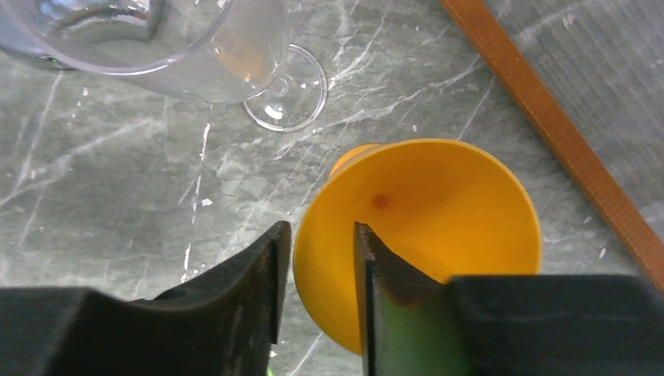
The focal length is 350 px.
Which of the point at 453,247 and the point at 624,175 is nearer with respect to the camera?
the point at 453,247

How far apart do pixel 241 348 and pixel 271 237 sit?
1.91 inches

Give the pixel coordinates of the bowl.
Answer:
[439,213]

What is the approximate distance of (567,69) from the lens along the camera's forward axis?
267mm

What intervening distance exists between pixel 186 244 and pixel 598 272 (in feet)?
1.13

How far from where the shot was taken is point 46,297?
34 millimetres

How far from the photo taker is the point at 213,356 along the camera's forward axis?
0.06 meters

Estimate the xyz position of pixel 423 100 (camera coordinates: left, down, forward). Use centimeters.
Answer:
(-7.2, -6.9, 27.3)

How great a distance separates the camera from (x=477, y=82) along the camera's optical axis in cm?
27.0

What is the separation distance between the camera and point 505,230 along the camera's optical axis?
13.1cm

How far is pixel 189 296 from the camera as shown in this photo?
0.07 metres

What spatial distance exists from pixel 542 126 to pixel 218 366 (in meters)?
0.27

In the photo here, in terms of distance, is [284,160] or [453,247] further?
[284,160]

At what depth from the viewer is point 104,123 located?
281mm

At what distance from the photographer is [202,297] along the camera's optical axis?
0.07 meters

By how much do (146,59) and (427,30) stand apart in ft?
0.72

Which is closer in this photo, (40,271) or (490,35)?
(490,35)

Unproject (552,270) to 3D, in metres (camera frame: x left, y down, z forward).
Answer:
(-0.184, 0.068, 0.289)
